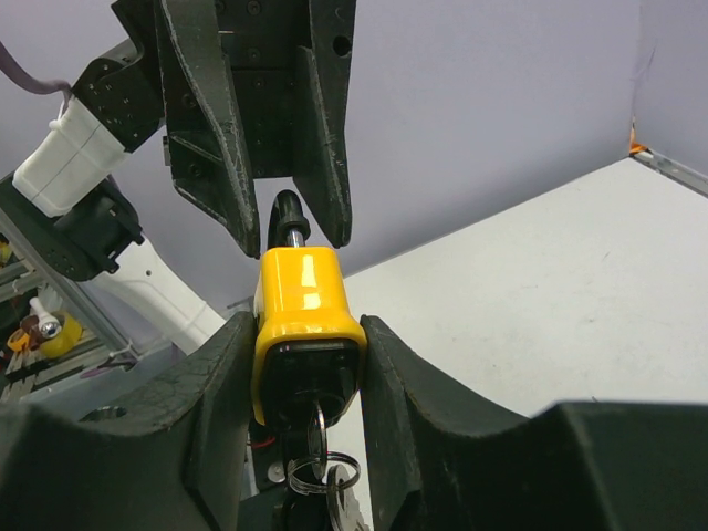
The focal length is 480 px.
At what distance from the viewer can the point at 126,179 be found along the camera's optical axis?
713 millimetres

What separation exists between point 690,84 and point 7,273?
5.156 ft

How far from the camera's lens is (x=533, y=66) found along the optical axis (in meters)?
0.807

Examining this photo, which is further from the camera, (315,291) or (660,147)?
(660,147)

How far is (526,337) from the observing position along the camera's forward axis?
685mm

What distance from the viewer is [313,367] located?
116 millimetres

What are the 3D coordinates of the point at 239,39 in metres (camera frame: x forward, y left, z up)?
(0.197, 0.048, 0.095)

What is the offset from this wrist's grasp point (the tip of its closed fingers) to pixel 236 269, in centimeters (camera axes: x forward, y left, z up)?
(71.8, 20.2, 1.1)

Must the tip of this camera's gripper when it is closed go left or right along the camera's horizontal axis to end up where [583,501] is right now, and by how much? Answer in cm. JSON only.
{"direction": "right", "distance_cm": 3.1}

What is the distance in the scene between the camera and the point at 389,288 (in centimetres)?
83.6

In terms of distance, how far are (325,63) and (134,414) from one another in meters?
0.155

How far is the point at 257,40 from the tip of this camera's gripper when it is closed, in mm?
126

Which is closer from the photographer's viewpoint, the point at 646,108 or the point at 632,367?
the point at 632,367

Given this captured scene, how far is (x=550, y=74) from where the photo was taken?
2.701 feet

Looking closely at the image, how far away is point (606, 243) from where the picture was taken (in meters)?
0.775

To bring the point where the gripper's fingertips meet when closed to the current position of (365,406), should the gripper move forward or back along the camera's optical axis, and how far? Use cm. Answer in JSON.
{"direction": "back", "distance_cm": 2.2}

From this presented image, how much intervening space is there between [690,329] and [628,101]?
0.472m

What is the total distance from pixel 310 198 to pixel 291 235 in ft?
0.149

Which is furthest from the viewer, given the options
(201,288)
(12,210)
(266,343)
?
(201,288)

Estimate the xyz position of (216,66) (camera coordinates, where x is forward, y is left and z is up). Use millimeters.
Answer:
(169, 50, 71)

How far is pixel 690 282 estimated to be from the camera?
67.9 centimetres

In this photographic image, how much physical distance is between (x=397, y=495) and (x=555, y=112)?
2.993 ft

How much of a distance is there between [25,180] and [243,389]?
417 millimetres

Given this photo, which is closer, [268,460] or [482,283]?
[268,460]

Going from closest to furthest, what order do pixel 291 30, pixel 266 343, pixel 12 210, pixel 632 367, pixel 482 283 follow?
pixel 266 343 < pixel 291 30 < pixel 12 210 < pixel 632 367 < pixel 482 283

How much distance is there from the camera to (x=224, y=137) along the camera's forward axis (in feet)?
0.536

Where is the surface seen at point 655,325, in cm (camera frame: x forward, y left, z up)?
(64.4, -38.6, -7.8)
